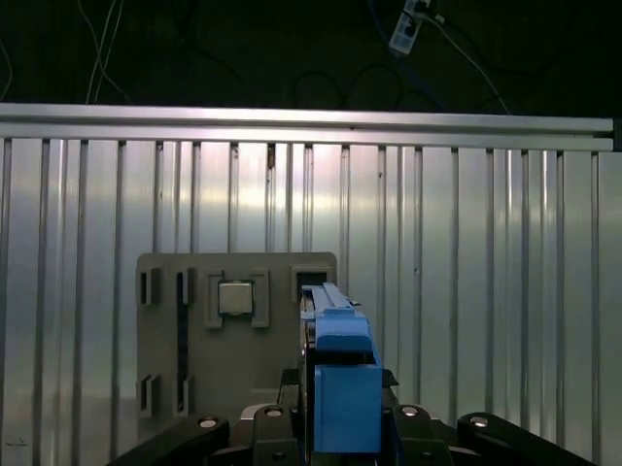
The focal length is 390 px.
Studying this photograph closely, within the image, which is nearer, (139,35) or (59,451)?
(59,451)

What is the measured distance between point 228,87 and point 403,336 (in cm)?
109.4

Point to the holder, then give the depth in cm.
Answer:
[233, 330], 39.8 cm

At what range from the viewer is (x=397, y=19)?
1.264m

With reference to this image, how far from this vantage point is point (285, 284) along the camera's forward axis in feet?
1.313

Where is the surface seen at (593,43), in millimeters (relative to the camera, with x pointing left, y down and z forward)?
(-962, -664, 1292)

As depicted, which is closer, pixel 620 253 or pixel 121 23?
pixel 620 253

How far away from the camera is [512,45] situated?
50.50 inches

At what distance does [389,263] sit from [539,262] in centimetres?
16.8

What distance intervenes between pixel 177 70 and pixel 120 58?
0.626ft

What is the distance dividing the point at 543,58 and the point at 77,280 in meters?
1.510

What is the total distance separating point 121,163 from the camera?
412mm

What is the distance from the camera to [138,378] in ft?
1.292

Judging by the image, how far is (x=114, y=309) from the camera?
40.4cm

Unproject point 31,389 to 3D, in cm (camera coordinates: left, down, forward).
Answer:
(29.0, 15.8, 39.7)

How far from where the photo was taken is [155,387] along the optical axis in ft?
1.265

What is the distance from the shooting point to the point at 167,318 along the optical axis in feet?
1.301

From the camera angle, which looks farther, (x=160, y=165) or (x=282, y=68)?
(x=282, y=68)
